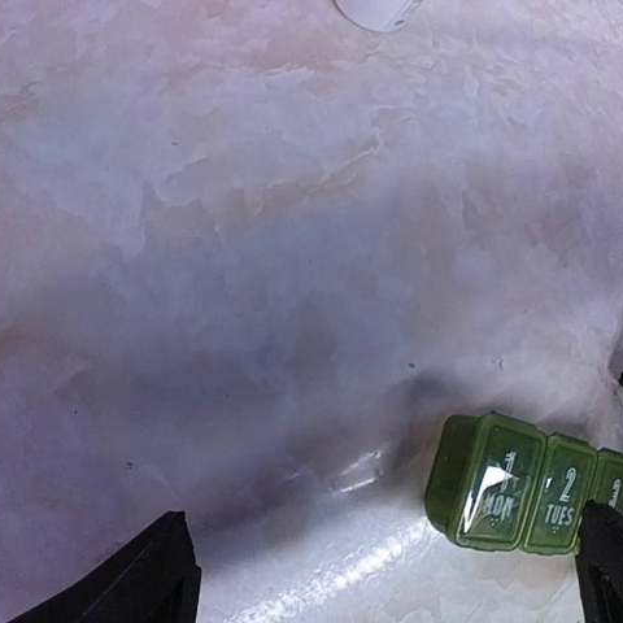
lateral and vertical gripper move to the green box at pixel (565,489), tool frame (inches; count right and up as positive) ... [2.4, -1.1]
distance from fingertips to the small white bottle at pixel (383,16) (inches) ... 6.8
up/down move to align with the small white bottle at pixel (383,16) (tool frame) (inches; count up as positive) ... 4.8
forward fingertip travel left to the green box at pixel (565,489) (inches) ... 1.4
